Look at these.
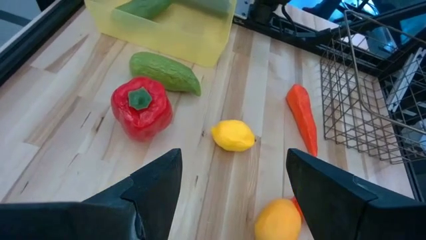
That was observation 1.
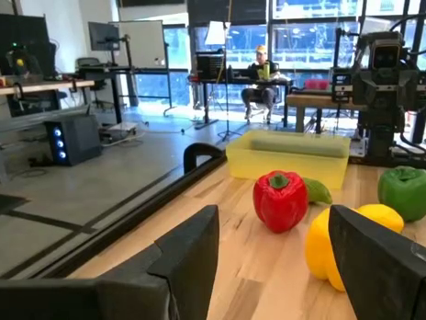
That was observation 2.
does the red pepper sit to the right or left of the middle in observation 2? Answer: Right.
